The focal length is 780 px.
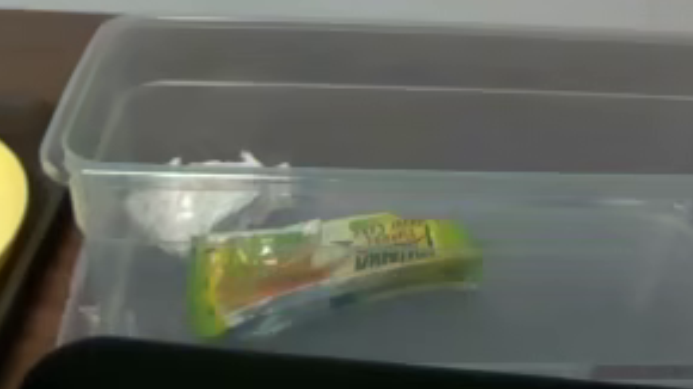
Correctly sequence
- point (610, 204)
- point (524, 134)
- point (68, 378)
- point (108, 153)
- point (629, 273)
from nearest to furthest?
point (68, 378)
point (610, 204)
point (108, 153)
point (629, 273)
point (524, 134)

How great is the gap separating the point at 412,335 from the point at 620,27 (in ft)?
1.31

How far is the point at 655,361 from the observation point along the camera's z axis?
1.090ft

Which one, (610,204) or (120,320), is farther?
(120,320)

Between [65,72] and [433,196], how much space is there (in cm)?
32.2

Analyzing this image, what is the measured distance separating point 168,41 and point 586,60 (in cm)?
19.8

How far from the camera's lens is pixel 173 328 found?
31.3 cm

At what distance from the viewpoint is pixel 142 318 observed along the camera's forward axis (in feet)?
1.05

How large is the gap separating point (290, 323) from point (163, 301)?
53 mm

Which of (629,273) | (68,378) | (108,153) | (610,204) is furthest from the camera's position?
(629,273)

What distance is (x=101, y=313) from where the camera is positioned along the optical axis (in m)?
0.33

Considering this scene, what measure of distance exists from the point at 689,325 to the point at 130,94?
0.27m

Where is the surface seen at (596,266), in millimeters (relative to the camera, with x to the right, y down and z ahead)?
(104, 29, 331)

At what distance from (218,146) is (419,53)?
10.6 cm

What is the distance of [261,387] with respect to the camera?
0.27m

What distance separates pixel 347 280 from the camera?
0.32 m

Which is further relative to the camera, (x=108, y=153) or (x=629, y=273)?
(x=629, y=273)

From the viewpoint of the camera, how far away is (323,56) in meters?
0.36

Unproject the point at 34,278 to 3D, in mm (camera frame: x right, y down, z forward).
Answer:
(-138, 37, 343)

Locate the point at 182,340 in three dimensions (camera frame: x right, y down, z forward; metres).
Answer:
(-0.065, 0.057, 0.309)

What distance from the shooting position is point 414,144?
0.39 metres

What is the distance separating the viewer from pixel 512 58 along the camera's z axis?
371 millimetres

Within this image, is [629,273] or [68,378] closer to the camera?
[68,378]
